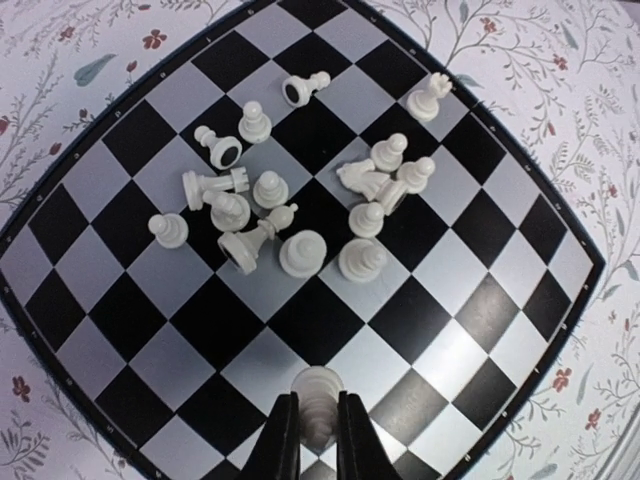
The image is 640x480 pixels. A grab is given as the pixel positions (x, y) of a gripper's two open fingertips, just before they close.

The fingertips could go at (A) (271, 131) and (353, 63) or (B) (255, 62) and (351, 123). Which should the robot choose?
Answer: B

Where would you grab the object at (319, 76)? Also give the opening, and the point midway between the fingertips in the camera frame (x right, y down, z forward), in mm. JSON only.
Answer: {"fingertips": [[292, 66], [328, 120]], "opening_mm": 36, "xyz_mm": [-4, -71, 160]}

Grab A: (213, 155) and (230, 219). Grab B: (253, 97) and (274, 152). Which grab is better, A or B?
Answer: B

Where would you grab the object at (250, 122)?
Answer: [[244, 79], [269, 182]]

